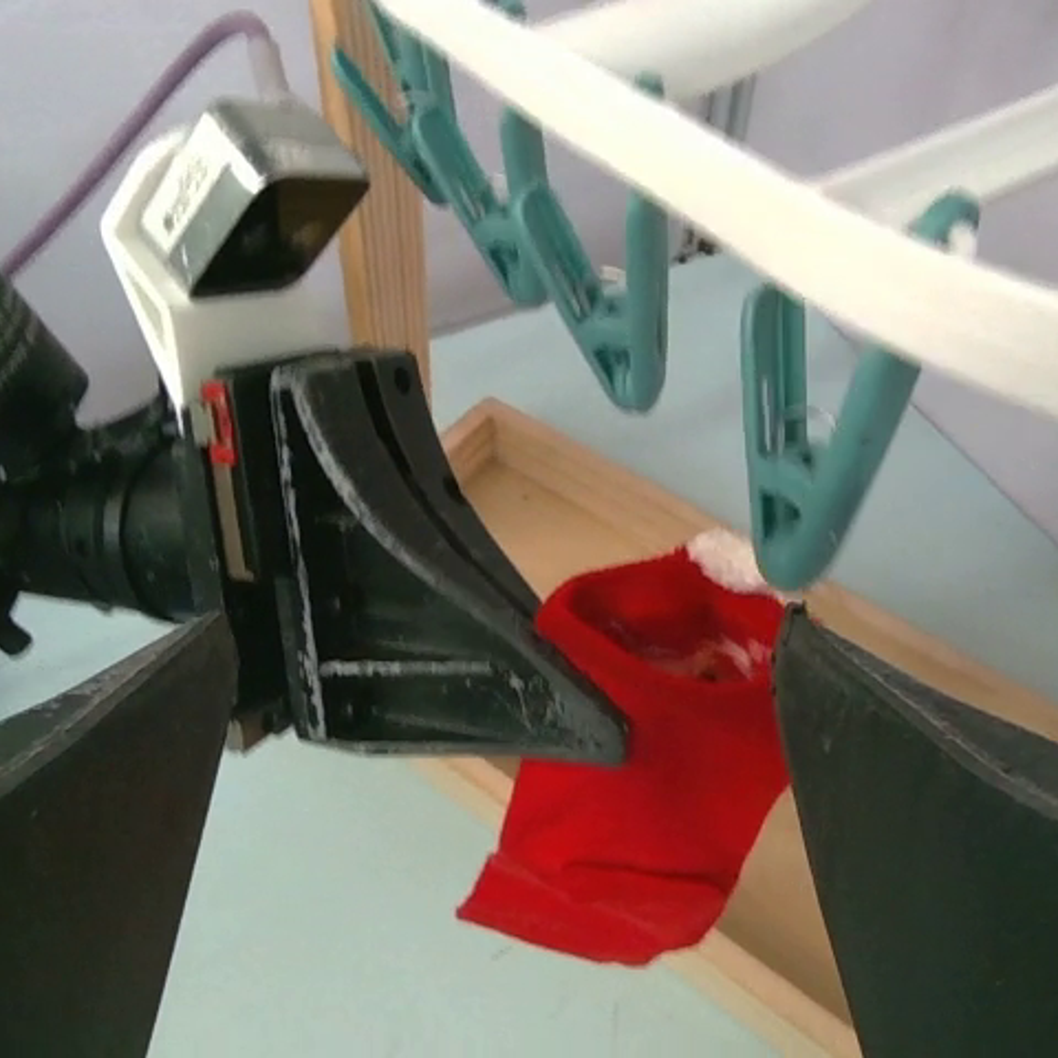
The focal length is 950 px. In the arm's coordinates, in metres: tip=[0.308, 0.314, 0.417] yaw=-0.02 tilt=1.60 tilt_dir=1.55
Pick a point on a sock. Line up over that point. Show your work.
Sock: at (629, 838)
Spot straight below the gripper: (510, 927)
Error right in the image ≈ 0.031 m
Error up in the image ≈ 0.013 m
Image right, in the arm's axes = (cos(yaw), sin(yaw)) = (cos(-0.02), sin(-0.02)) = (1.000, -0.020)
Image up, in the arm's axes = (-sin(yaw), cos(yaw)) = (0.020, 1.000)
Move = error right · image right + error up · image up = 0.031 · (1.000, -0.020) + 0.013 · (0.020, 1.000) = (0.031, 0.012) m
New position = tip + move = (0.308, 0.314) + (0.031, 0.012) = (0.339, 0.326) m
Length of the move = √(0.031² + 0.012²) = 0.033 m
Already lined up (within 0.02 m)? 0.033 ≥ 0.02, so no
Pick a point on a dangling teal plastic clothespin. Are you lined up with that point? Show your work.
Dangling teal plastic clothespin: at (810, 479)
Spot straight below the gripper: (510, 927)
Error right in the image ≈ 0.054 m
Error up in the image ≈ 0.029 m
Image right, in the arm's axes = (cos(yaw), sin(yaw)) = (cos(-0.02), sin(-0.02)) = (1.000, -0.020)
Image up, in the arm's axes = (-sin(yaw), cos(yaw)) = (0.020, 1.000)
Move = error right · image right + error up · image up = 0.054 · (1.000, -0.020) + 0.029 · (0.020, 1.000) = (0.055, 0.028) m
New position = tip + move = (0.308, 0.314) + (0.055, 0.028) = (0.363, 0.342) m
Length of the move = √(0.055² + 0.028²) = 0.062 m
Lined up (within 0.02 m)? 0.062 ≥ 0.02, so no
